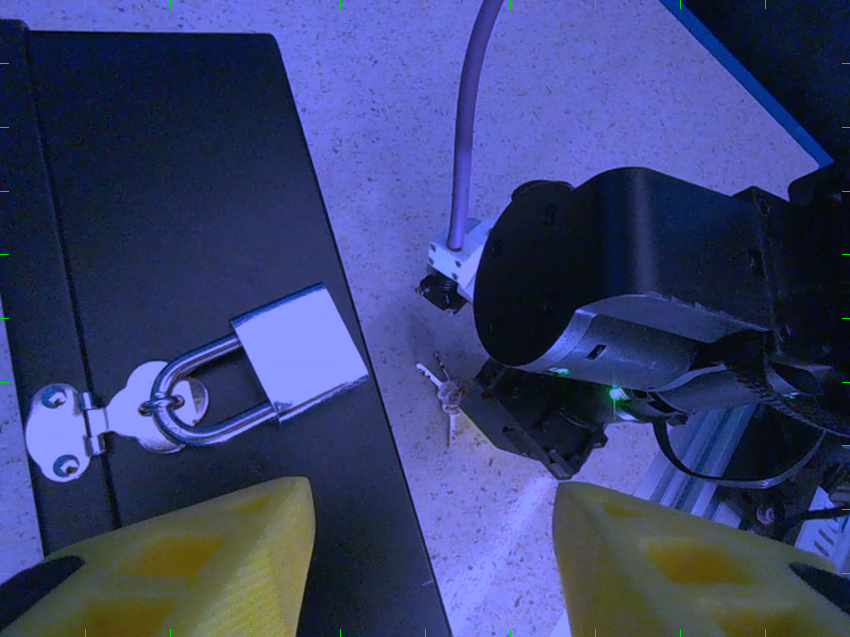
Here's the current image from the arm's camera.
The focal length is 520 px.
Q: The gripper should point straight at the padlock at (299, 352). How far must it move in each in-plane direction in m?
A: Left: 0.034 m, then up: 0.005 m.
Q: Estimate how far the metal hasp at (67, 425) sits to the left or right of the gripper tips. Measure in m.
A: Left: 0.085 m.
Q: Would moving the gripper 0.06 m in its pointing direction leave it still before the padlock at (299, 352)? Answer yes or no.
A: No.
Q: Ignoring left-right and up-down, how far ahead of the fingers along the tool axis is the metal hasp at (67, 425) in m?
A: 0.025 m.
